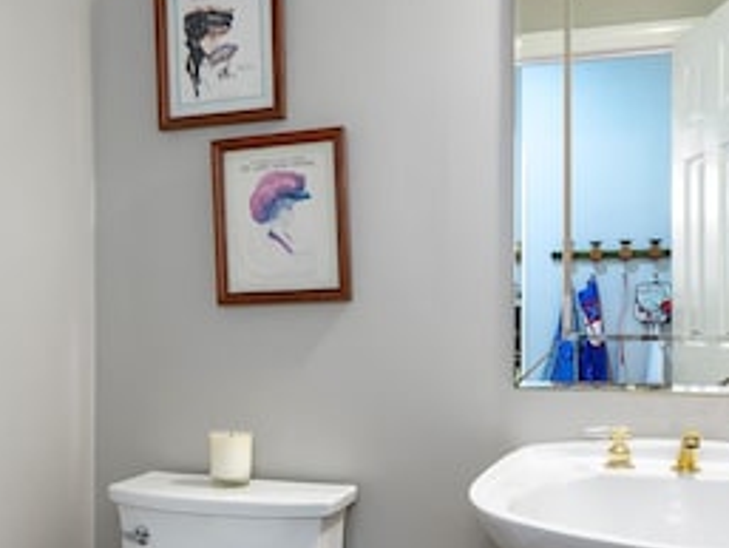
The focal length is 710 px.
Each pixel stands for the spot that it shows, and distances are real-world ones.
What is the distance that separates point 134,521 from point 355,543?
17.0 inches

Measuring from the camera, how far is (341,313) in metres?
1.44

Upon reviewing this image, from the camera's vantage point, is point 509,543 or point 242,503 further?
point 242,503

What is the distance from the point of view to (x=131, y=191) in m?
1.59

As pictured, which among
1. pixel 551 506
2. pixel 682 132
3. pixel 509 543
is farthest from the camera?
pixel 682 132

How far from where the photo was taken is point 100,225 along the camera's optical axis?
160 centimetres

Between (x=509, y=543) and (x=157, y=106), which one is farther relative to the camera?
(x=157, y=106)

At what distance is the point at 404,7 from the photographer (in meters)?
1.45

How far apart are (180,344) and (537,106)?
874mm

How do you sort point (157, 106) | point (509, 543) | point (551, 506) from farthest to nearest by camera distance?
point (157, 106) > point (551, 506) > point (509, 543)

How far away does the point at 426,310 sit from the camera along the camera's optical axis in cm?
139

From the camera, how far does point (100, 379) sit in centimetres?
157

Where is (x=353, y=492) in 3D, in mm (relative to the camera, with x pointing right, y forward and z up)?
(-24, 1334, -425)

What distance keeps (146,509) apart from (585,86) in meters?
1.14

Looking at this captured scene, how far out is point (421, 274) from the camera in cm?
140

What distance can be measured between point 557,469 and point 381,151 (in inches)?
27.1

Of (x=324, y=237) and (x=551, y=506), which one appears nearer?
(x=551, y=506)

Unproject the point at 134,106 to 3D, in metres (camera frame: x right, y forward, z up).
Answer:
(-0.51, 1.60, 0.36)

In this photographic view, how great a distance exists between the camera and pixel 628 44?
1.36 m

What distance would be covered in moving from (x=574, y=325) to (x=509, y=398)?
0.18m

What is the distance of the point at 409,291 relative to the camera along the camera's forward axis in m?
1.40

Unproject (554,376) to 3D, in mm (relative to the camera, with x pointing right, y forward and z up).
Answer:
(351, 1325, -196)

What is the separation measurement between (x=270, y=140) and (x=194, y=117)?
189 mm
